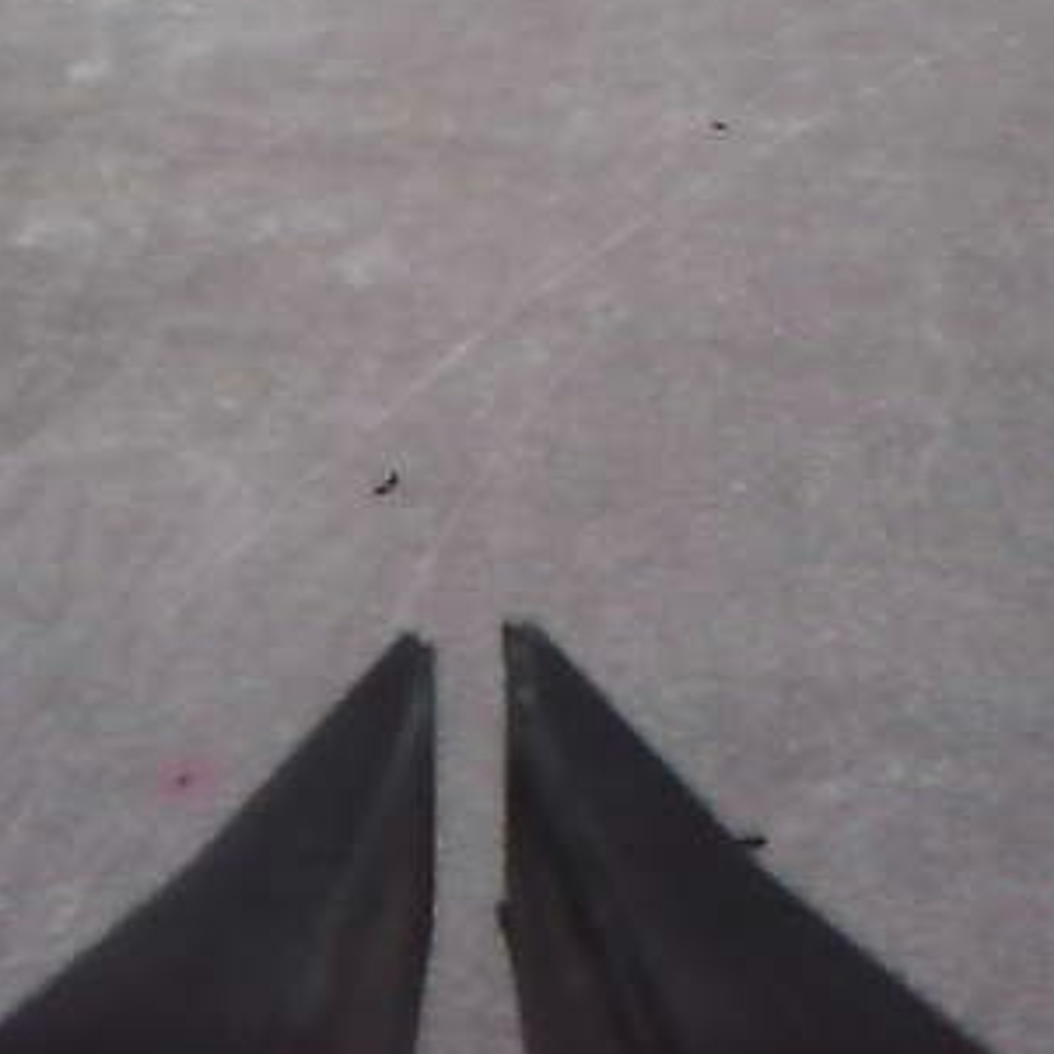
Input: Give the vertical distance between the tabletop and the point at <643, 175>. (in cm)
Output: roughly 0.0 centimetres
